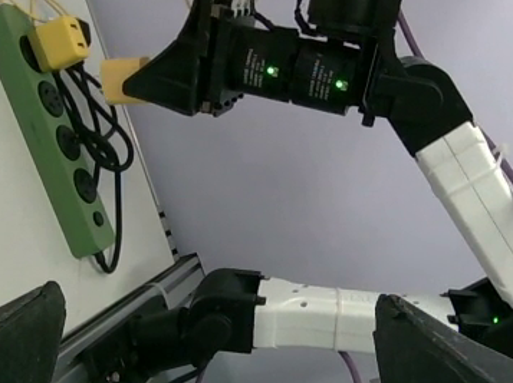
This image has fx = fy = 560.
How wide is the yellow plug located at x=59, y=42, so I know how far to open the claw? Use a full sentence. The physical width of the yellow plug located at x=59, y=42 comes out to 4.8 cm.
So how far is the green power strip located at x=30, y=89 from the yellow plug located at x=59, y=42? Use a full sentence. The yellow plug located at x=59, y=42 lies at a distance from the green power strip located at x=30, y=89 of about 5.2 cm.
